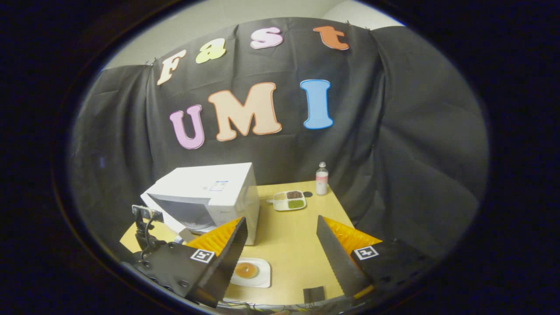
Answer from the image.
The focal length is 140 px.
Q1. The surface at (211, 185) is how far from the camera, in mm? Reply in plain English.
A1. Measured from the camera, the surface at (211, 185) is 416 millimetres away.

Q2. In terms of depth, which comes first from the camera: the surface at (290, 211) or the surface at (187, 141)? Reply in plain English.
A2. Looking at the surface at (290, 211) and the surface at (187, 141), the camera sits closer to the surface at (290, 211).

Q3. Estimate the camera's range to the surface at (220, 204). Measure in mm. Reply in plain English.
A3. The distance between the camera and the surface at (220, 204) comes out to 325 millimetres.

Q4. The surface at (318, 101) is less than 300 millimetres from camera, true? (yes/no)
A4. no

Q5. Depth reading at the surface at (348, 155), in mm? Reply in plain English.
A5. The surface at (348, 155) has a depth from the camera of 756 millimetres.

